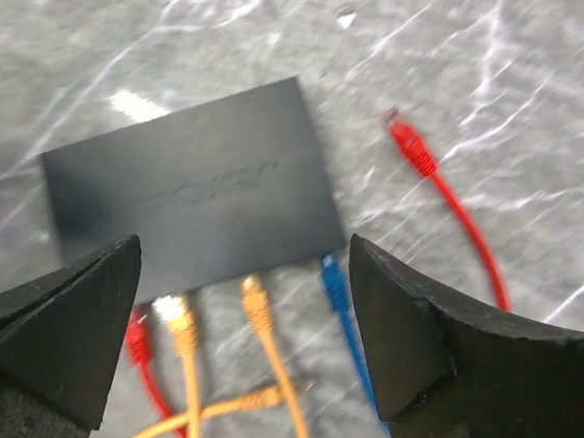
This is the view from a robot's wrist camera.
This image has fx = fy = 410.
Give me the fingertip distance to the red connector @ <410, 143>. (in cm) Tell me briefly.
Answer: 12.6 centimetres, roughly.
